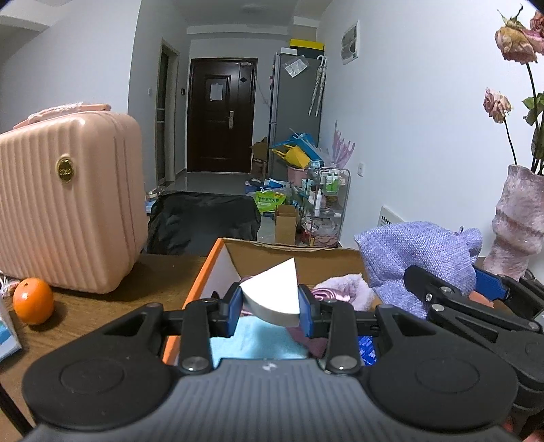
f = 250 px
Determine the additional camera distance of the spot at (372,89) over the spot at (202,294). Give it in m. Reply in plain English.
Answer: 1.149 m more distance.
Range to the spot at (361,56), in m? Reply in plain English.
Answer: Depth: 1.479 m.
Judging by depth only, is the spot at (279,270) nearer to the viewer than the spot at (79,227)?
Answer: Yes
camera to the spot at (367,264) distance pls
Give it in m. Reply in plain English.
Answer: 0.183 m, roughly.
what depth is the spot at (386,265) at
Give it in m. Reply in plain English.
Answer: About 0.170 m.
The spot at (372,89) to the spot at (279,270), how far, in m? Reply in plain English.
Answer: About 1.665 m, straight-line.
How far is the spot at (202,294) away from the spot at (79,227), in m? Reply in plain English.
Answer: Approximately 0.167 m.
